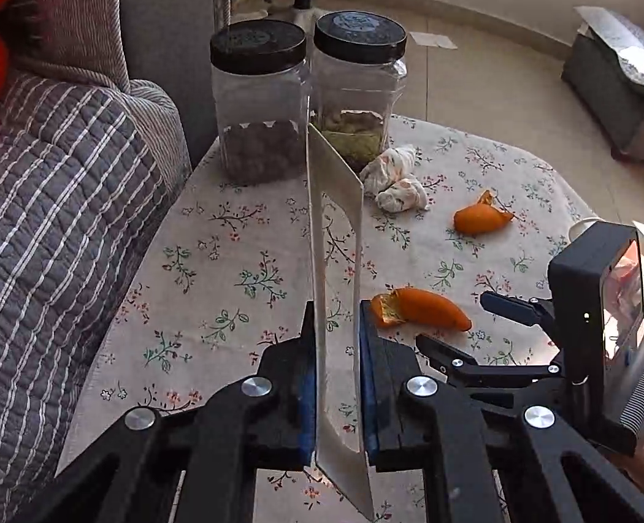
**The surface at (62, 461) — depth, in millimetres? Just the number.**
226

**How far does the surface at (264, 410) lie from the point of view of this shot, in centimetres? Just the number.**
7.9

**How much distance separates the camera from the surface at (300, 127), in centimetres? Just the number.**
36.3

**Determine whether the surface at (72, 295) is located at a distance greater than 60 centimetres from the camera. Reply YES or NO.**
NO

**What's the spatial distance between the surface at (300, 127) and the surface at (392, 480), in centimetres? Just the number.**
33.1

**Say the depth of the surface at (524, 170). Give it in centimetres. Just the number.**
45.1

